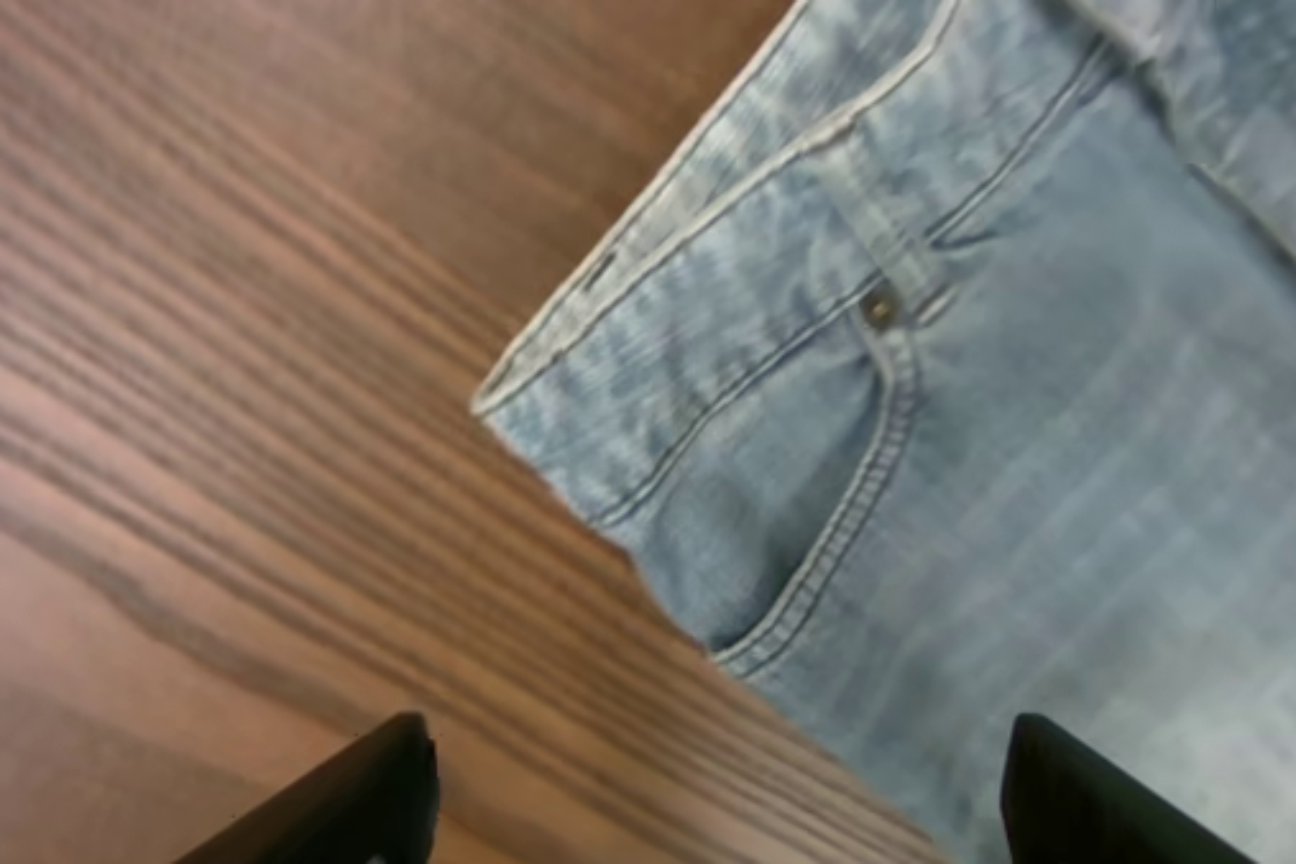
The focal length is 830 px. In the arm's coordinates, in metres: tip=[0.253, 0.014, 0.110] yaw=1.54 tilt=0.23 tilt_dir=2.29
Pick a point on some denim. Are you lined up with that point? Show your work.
Denim: pixel (1023, 379)
Where the gripper would land: (648, 466)
Gap right in the picture ≈ 0.098 m
Gap up in the picture ≈ 0.018 m
Picture right, in the arm's axes = (cos(yaw), sin(yaw)) = (cos(1.54), sin(1.54)) = (0.031, 1.000)
Picture up, in the arm's axes = (-sin(yaw), cos(yaw)) = (-1.000, 0.031)
Move = gap right × picture right + gap up × picture up = 0.098 × (0.031, 1.000) + 0.018 × (-1.000, 0.031) = (-0.015, 0.099) m
Goal = tip + move = (0.253, 0.014) + (-0.015, 0.099) = (0.238, 0.113) m
Distance to move = √((-0.015)² + 0.099²) = 0.100 m
Lined up (within 0.02 m)? 0.100 ≥ 0.02, so no
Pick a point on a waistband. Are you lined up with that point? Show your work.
Waistband: pixel (832, 164)
Where the gripper would land: (648, 466)
Gap right in the picture ≈ 0.043 m
Gap up in the picture ≈ 0.069 m
Picture right, in the arm's axes = (cos(yaw), sin(yaw)) = (cos(1.54), sin(1.54)) = (0.031, 1.000)
Picture up, in the arm's axes = (-sin(yaw), cos(yaw)) = (-1.000, 0.031)
Move = gap right × picture right + gap up × picture up = 0.043 × (0.031, 1.000) + 0.069 × (-1.000, 0.031) = (-0.068, 0.045) m
Goal = tip + move = (0.253, 0.014) + (-0.068, 0.045) = (0.185, 0.059) m
Distance to move = √((-0.068)² + 0.045²) = 0.082 m
Lined up (within 0.02 m)? 0.082 ≥ 0.02, so no
